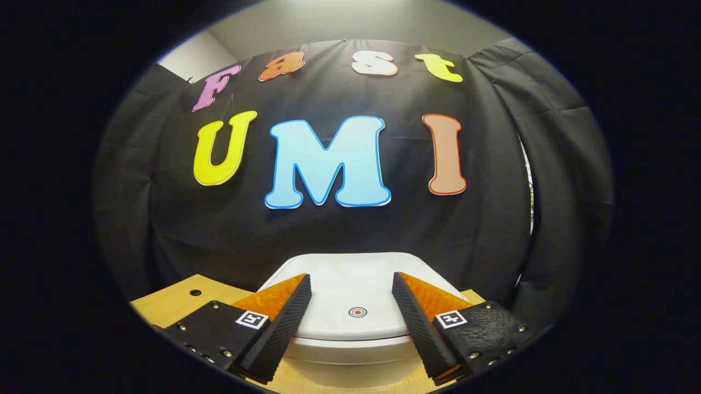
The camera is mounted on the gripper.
estimated depth of the point at (230, 105): 0.468 m
estimated depth of the point at (355, 175): 0.449 m
estimated depth of the point at (418, 227): 0.483 m
estimated depth of the point at (373, 214): 0.464 m
estimated depth of the point at (272, 291): 0.108 m
estimated depth of the point at (358, 215): 0.461 m
